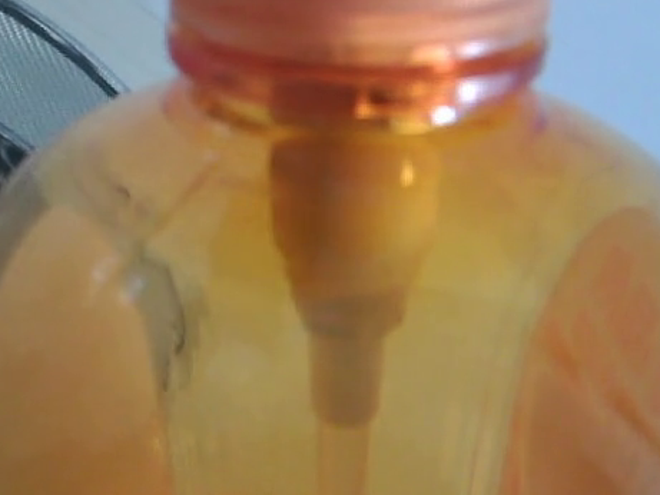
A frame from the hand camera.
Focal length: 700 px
Depth reading at pixel [623, 37] (mm)?
=> Estimated at 361 mm.
Find the distance between pixel [57, 75] and the camera. Measure in mm.
=> Depth: 246 mm.
how far apart pixel [623, 37] and pixel [27, 55]
Measure in mm.
=> About 281 mm, straight-line.
Length of the straight line joining pixel [637, 7] and pixel [159, 6] (mm)?
=> Best guess: 280 mm.
When you look at this picture and think about how far things are from the camera, which would you say is nearer, pixel [637, 7] or pixel [103, 29]?
=> The nearer one is pixel [637, 7].
distance from camera to pixel [27, 55] (mm)?
=> Roughly 245 mm.
Which is more close to camera, pixel [159, 6] or pixel [49, 100]?
=> Pixel [49, 100] is closer to the camera.
